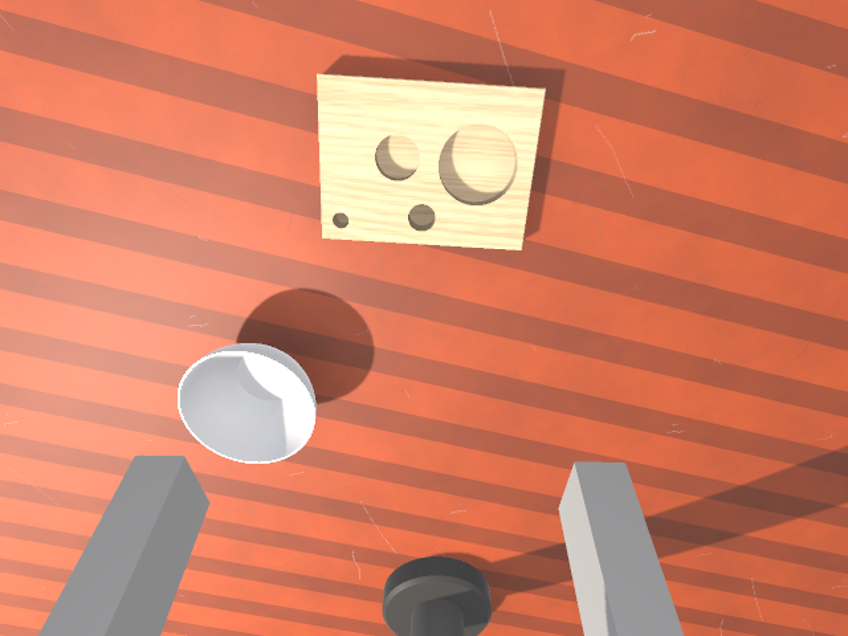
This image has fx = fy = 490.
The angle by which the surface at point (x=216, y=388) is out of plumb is 35 deg.
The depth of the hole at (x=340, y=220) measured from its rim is 1.1 centimeters.
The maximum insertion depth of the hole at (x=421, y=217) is 1.3 centimeters.
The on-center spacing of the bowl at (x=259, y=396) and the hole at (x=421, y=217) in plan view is 14.9 centimeters.
